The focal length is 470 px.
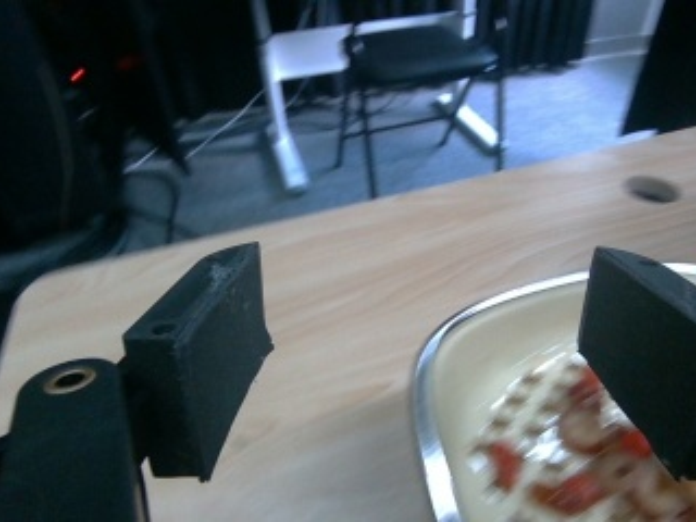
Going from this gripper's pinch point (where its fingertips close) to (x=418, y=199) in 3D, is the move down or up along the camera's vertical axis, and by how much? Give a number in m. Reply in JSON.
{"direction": "up", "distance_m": 0.066}

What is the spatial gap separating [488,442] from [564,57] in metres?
2.575

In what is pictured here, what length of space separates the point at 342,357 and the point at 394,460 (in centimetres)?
7.7

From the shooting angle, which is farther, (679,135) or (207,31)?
(207,31)

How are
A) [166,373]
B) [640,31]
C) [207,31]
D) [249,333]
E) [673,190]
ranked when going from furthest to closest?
1. [640,31]
2. [207,31]
3. [673,190]
4. [249,333]
5. [166,373]

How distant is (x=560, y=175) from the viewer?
0.463m

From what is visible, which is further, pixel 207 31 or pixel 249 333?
pixel 207 31

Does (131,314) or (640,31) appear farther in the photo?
(640,31)

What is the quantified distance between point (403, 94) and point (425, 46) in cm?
86.8

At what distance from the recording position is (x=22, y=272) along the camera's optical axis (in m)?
1.319

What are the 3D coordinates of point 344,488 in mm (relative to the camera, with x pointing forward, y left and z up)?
(247, 1, -119)

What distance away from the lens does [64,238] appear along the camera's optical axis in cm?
143.5

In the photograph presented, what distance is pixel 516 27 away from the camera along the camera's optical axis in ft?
6.871

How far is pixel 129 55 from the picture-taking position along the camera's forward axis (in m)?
1.442

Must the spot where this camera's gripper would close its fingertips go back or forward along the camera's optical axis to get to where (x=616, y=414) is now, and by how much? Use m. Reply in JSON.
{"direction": "forward", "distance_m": 0.038}

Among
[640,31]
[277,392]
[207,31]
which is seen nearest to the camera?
[277,392]

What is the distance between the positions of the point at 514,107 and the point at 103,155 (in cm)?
158.5

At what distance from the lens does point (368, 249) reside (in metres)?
0.395

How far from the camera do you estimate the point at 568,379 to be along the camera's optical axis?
0.538 ft

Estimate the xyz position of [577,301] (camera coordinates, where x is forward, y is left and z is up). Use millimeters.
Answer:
(171, -86, -15)

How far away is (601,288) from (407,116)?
1.988m

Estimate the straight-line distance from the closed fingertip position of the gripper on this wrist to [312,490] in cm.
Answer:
18.0

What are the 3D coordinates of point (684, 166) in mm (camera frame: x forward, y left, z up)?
(462, -347, 98)

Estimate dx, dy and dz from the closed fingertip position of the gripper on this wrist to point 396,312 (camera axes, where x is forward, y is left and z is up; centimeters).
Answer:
(22.6, -1.8, -2.9)

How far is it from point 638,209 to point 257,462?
0.380 meters

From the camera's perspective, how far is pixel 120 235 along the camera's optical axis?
1461mm

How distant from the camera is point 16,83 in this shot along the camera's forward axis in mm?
1066
